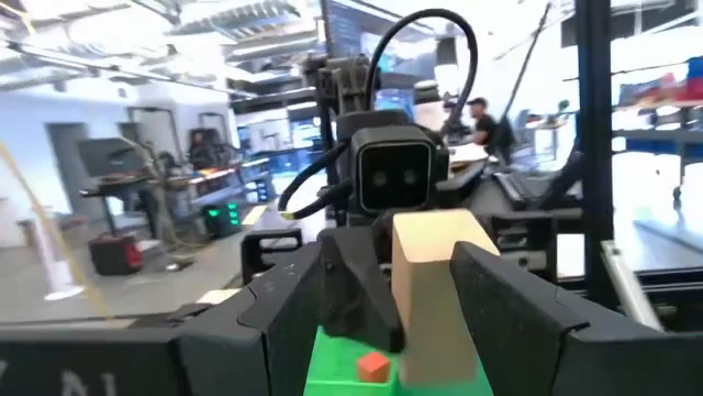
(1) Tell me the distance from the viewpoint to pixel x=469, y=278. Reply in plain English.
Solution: Roughly 0.09 m from the viewpoint.
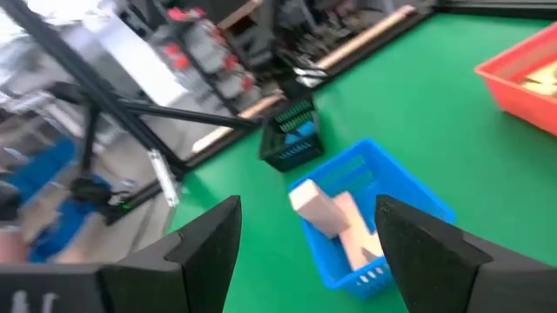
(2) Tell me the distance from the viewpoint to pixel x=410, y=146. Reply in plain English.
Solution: Roughly 0.35 m from the viewpoint.
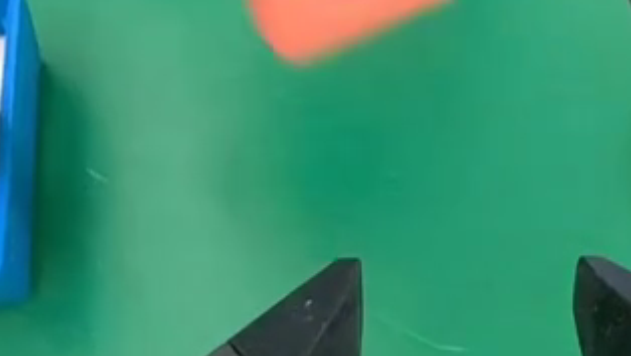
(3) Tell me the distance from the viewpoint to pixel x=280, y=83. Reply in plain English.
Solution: Roughly 0.33 m from the viewpoint.
